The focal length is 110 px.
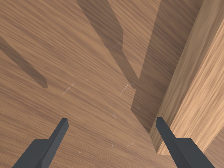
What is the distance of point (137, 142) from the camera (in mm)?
173

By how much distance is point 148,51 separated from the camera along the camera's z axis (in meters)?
0.117

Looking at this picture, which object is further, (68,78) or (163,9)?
(68,78)

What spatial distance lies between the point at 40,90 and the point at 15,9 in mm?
87

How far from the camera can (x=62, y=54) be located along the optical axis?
0.118 meters

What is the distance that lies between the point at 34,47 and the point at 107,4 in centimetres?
8.9

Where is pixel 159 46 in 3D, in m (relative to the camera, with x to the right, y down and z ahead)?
(0.052, -0.040, 0.115)

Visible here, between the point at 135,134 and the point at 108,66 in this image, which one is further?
the point at 135,134

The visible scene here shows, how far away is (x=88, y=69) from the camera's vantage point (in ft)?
0.410

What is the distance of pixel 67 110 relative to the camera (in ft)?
0.486

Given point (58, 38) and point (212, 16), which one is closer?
point (212, 16)

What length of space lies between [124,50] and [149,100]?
7.4 centimetres

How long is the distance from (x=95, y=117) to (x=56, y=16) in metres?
0.130

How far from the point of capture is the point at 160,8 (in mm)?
101

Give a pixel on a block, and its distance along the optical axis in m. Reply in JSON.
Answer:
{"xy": [197, 84], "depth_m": 0.098}

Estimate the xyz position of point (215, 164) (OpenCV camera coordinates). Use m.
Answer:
(0.190, 0.148, 0.194)

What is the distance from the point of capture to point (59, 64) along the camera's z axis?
0.403 ft

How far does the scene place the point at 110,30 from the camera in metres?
0.109
